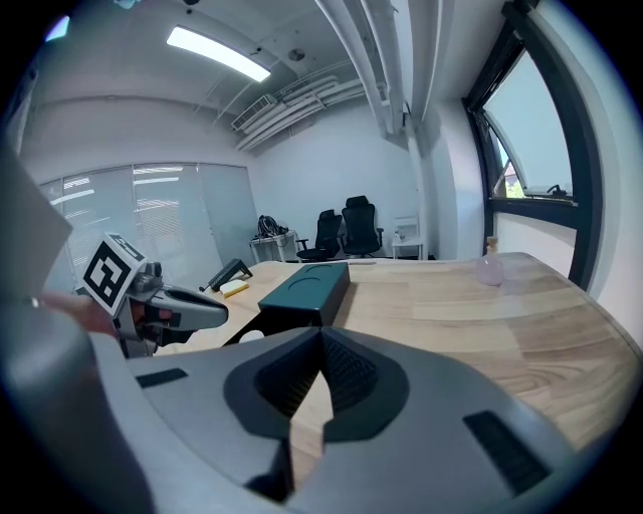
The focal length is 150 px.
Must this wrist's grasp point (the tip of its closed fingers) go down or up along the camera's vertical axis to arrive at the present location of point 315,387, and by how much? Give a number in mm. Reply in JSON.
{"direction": "down", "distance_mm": 135}

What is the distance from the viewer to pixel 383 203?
2.205 m

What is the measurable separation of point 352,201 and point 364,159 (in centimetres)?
71.1

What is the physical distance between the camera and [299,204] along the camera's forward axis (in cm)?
276.9

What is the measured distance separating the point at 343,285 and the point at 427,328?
0.735ft

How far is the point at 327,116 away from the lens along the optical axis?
2098mm

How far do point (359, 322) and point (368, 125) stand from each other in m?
2.780

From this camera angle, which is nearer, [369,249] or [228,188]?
[369,249]

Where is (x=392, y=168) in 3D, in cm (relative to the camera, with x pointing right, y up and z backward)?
(106.0, 130.1, -199.8)

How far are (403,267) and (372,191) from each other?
206.8cm

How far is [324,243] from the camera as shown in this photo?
2.381m

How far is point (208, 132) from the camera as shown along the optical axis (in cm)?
199.2

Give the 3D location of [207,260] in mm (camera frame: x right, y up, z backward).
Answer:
(-1967, -111, -2245)

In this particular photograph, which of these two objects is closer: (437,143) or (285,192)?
(437,143)

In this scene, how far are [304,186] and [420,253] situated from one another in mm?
2192

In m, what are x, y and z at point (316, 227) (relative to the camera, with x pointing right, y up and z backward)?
(-0.096, 0.496, -2.782)

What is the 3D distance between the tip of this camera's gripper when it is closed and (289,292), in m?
0.243

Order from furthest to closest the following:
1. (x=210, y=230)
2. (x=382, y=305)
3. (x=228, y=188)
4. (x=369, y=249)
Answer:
(x=228, y=188) > (x=210, y=230) > (x=369, y=249) > (x=382, y=305)

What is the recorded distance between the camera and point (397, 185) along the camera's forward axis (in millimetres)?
2043

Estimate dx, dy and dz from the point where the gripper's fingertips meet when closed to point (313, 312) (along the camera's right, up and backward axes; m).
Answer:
(-0.007, -0.050, -0.149)

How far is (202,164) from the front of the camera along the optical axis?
2.048 m

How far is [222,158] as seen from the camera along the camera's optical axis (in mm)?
2348

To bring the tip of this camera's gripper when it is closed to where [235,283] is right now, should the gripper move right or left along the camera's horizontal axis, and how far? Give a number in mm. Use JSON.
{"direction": "left", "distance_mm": 373}

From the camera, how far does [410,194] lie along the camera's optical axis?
6.572 ft

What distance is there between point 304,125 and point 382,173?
5.526 ft

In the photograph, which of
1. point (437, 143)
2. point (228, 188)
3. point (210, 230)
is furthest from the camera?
point (228, 188)

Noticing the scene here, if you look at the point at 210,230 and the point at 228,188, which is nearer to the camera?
the point at 210,230
